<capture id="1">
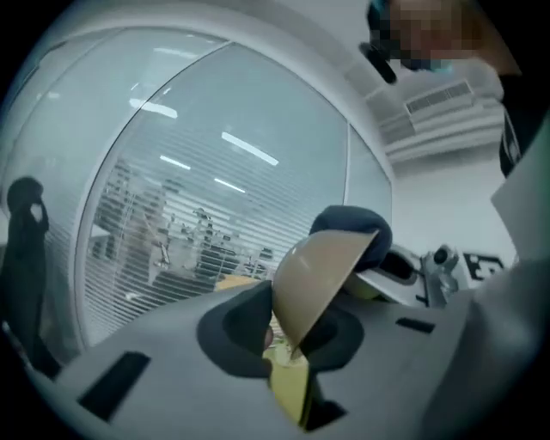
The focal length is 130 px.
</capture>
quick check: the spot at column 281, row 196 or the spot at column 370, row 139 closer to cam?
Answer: The spot at column 281, row 196.
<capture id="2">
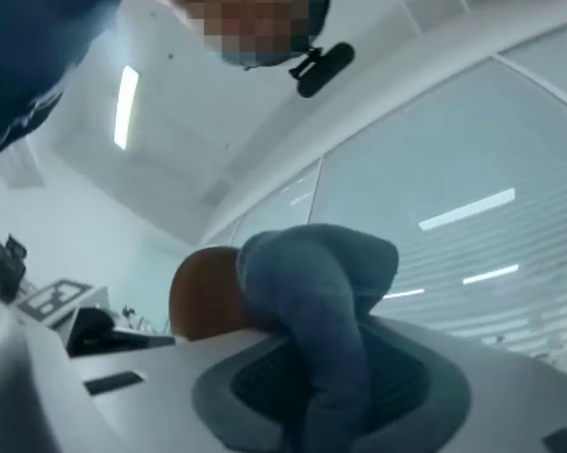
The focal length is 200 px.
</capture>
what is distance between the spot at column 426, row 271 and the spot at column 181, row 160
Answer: 3.241 m.
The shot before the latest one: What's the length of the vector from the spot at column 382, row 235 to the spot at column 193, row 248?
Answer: 0.450 m.
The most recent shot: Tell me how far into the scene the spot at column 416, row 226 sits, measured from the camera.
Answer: 0.470 m.
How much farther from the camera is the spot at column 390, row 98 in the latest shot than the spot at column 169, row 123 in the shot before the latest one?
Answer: 0.545 m.
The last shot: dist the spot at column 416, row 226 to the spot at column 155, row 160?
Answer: 3.585 m.
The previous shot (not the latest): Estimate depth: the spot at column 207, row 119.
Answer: 0.371 m.
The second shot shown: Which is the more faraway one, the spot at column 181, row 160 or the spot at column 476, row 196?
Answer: The spot at column 181, row 160.
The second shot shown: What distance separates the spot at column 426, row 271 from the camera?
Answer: 0.398 m.
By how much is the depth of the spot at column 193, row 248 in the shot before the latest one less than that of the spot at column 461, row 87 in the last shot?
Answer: 0.137 m.
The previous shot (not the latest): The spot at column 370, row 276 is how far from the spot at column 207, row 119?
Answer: 0.598 m.
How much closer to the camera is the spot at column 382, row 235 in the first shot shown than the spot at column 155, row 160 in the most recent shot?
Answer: 2.901 m.
